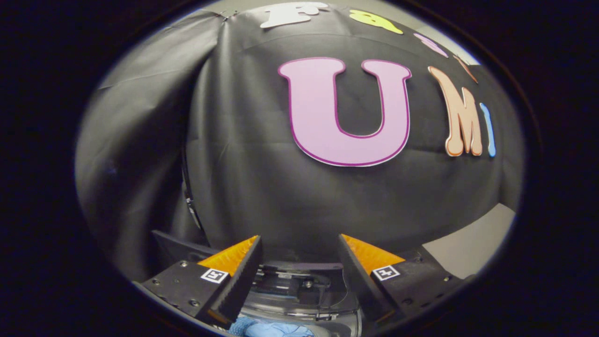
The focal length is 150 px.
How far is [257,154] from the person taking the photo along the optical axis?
31.7cm

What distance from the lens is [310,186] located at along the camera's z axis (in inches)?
12.94

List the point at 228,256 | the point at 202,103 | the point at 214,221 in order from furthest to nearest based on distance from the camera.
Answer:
the point at 214,221, the point at 202,103, the point at 228,256

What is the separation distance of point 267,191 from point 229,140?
15.6 cm

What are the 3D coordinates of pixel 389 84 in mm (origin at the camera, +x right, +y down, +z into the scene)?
(202, -242, 253)

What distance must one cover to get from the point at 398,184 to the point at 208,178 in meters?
0.44

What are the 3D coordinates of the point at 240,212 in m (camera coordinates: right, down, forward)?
(-0.151, 0.105, 0.341)

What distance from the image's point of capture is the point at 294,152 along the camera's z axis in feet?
1.05

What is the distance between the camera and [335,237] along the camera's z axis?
345 millimetres

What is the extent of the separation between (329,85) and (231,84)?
0.741 feet

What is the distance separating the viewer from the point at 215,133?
0.953 feet

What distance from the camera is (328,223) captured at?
0.34 metres

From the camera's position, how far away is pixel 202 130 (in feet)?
0.92

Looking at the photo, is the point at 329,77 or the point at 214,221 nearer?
the point at 329,77

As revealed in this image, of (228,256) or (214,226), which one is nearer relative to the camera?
(228,256)

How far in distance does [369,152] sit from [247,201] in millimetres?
303

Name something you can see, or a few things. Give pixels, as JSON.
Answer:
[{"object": "pale counter", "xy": [472, 246]}, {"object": "washing machine", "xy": [300, 290]}]

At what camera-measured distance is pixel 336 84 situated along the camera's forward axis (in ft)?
0.91
